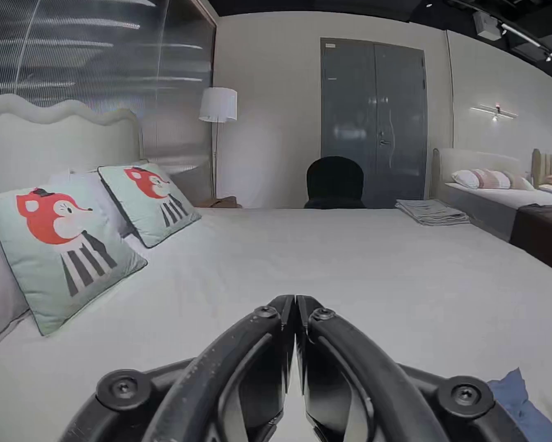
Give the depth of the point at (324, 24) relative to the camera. The depth is 217.0 cm.
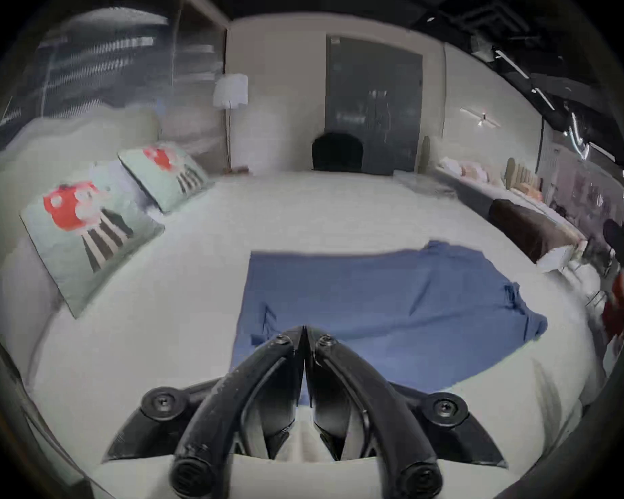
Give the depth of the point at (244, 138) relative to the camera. The depth is 216.5 cm.
